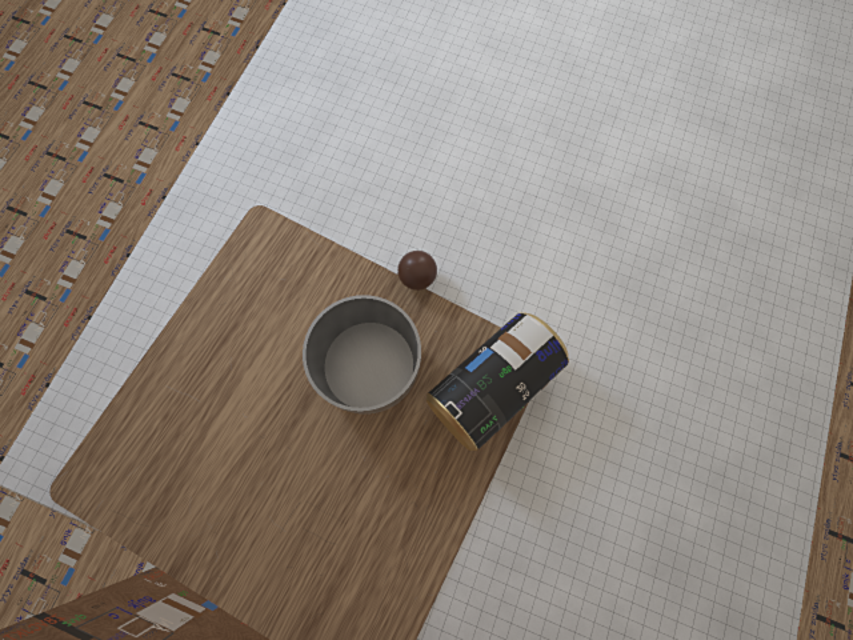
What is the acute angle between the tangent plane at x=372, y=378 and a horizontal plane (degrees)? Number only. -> 0
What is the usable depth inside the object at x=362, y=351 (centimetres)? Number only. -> 6.3
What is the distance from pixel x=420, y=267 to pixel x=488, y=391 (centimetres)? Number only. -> 13.8
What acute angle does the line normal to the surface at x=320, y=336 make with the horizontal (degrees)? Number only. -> 3
